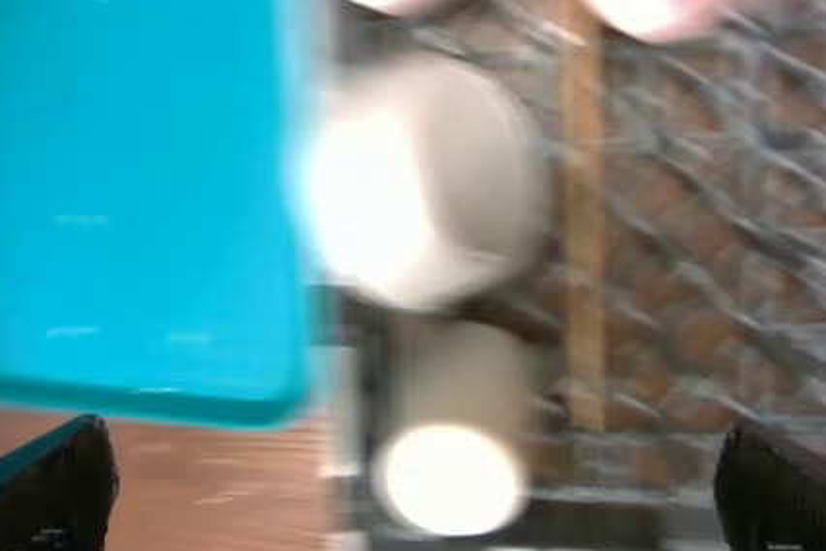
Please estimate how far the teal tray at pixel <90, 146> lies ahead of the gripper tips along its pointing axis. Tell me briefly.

Roughly 317 mm.

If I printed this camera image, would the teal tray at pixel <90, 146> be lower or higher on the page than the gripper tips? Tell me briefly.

In the camera image, the teal tray at pixel <90, 146> appears higher than the gripper tips.

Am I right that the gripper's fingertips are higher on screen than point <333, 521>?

Yes.

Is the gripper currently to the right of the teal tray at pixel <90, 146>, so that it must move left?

Yes

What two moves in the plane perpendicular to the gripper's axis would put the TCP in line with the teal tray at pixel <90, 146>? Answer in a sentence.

Move the gripper 212 mm to the left and 54 mm down.

